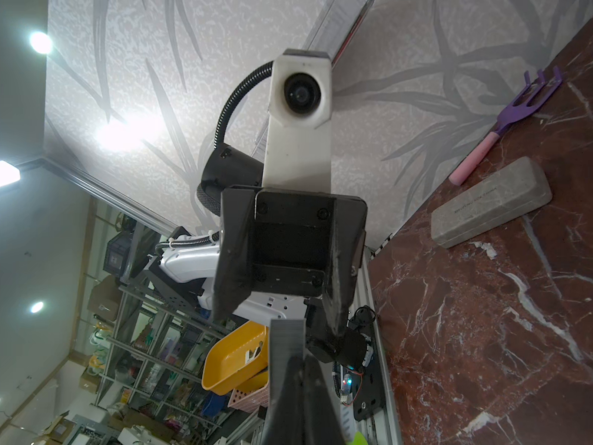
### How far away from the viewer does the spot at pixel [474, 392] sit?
~11.3 in

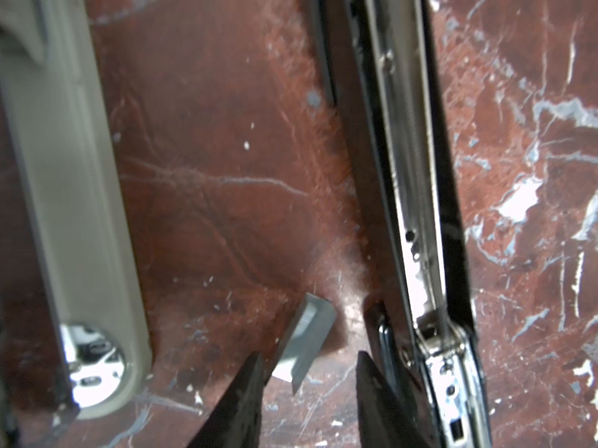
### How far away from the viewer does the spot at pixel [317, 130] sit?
~3.5 in

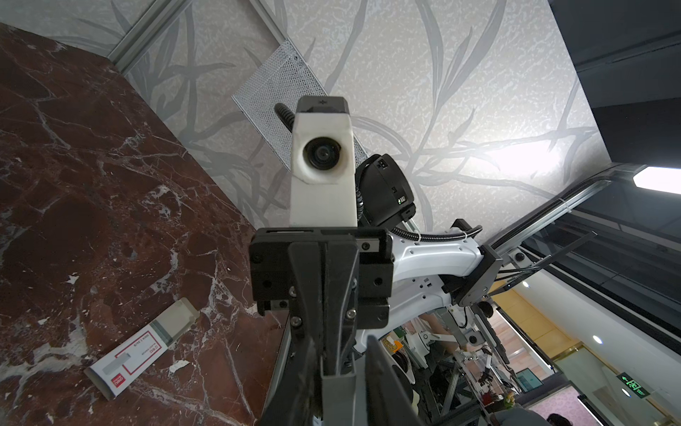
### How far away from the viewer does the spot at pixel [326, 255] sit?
~5.7 in

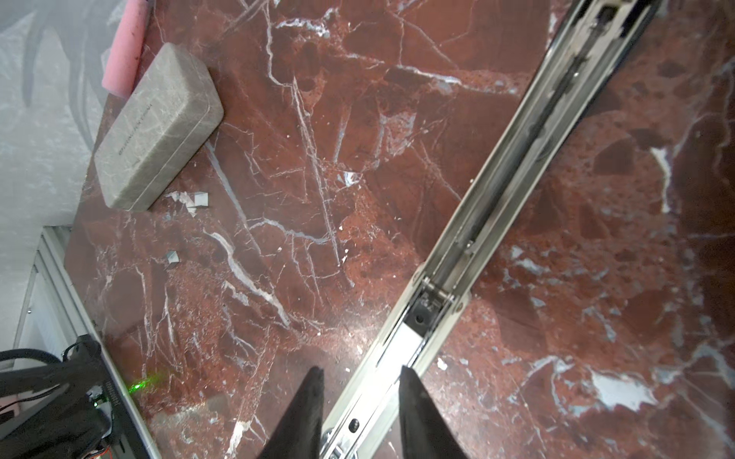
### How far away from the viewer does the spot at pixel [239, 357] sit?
~8.9 in

